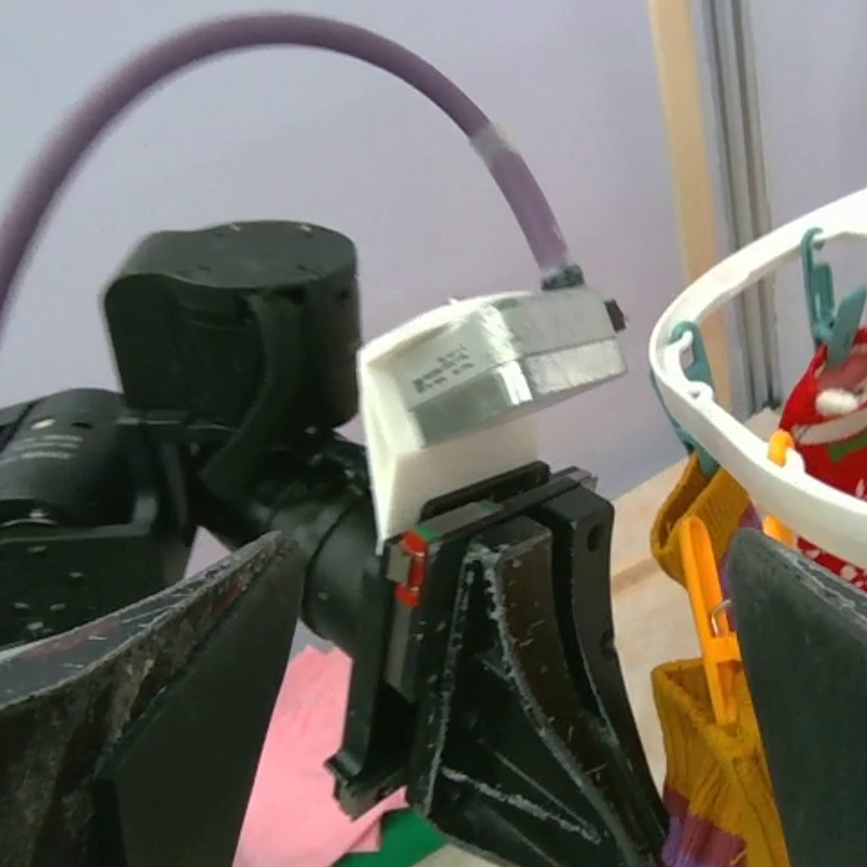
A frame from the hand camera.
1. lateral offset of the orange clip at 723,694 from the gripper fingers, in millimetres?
51 mm right
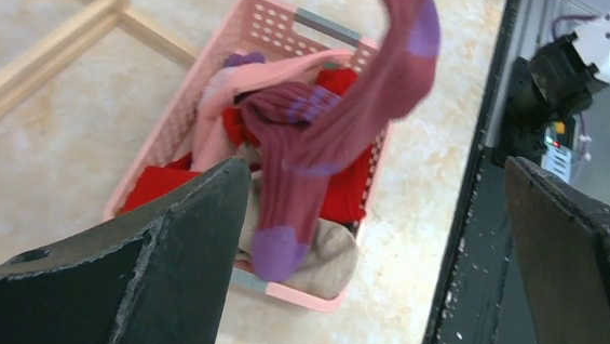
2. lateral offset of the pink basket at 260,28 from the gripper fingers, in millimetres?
138 mm left
